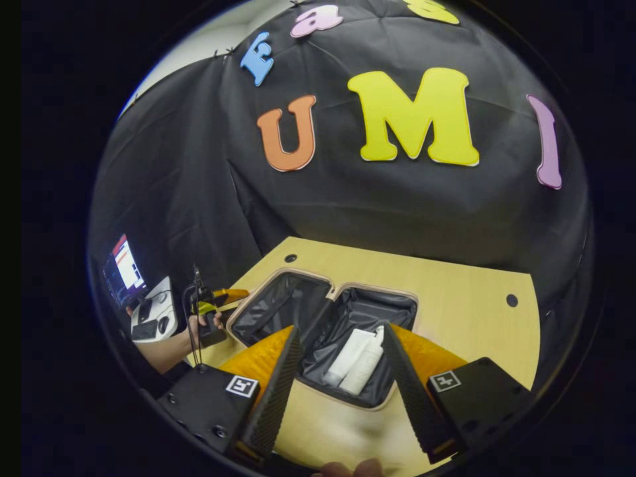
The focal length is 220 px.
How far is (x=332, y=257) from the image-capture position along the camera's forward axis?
819 millimetres

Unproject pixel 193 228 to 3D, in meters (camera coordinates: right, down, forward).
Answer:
(-0.583, -0.068, 0.899)

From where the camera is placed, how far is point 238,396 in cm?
5.8

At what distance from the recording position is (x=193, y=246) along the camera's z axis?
36.42 inches

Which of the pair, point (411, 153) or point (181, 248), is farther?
point (181, 248)

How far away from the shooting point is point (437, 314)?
1.582ft

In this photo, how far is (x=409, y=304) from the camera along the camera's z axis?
49.0cm

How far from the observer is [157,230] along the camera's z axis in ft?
2.775

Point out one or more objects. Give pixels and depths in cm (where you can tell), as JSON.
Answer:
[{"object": "suitcase", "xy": [326, 331], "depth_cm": 51.1}, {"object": "screen", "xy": [126, 263]}]

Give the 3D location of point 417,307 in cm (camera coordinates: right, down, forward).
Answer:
(23.7, 18.5, 45.9)

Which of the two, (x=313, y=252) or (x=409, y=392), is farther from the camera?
(x=313, y=252)

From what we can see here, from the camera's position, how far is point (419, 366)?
8.3cm

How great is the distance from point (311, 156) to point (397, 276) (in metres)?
0.539

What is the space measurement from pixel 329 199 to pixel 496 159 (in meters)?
0.578

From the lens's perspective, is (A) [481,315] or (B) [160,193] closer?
(A) [481,315]

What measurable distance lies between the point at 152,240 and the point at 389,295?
1.100 meters

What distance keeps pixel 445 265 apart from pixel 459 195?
0.268 metres

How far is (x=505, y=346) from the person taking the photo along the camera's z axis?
313mm
